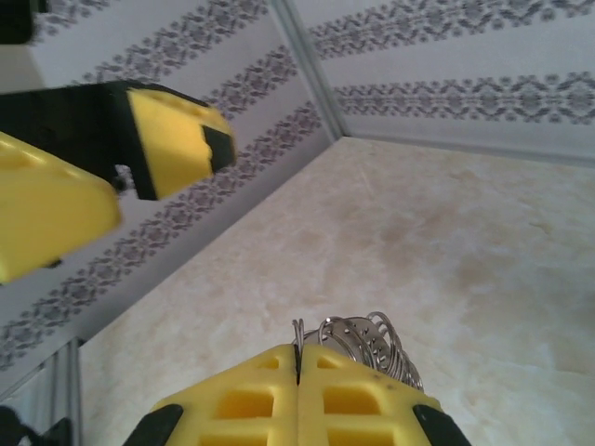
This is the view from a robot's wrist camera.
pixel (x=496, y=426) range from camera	29.2 centimeters
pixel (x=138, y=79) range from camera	65.9 centimeters
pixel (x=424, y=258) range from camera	46.1 centimeters
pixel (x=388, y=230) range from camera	53.3 centimeters
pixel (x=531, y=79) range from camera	47.3 centimeters
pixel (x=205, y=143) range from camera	17.2 centimeters
